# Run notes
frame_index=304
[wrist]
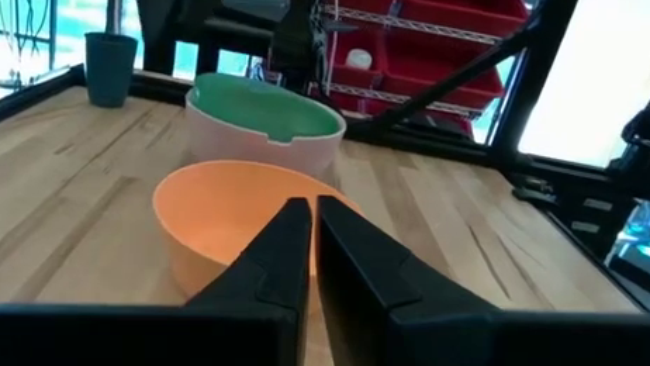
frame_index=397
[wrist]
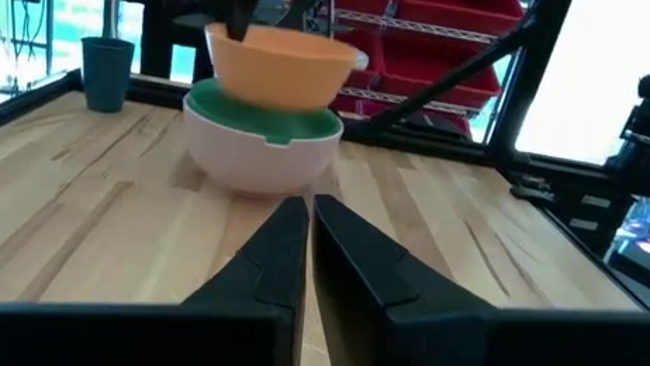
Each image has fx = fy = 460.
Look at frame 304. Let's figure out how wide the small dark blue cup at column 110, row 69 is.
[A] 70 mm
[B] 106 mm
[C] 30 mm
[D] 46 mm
A
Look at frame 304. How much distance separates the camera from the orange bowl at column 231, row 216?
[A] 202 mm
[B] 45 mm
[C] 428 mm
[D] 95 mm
C
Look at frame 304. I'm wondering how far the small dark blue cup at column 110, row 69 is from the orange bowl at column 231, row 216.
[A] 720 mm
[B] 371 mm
B
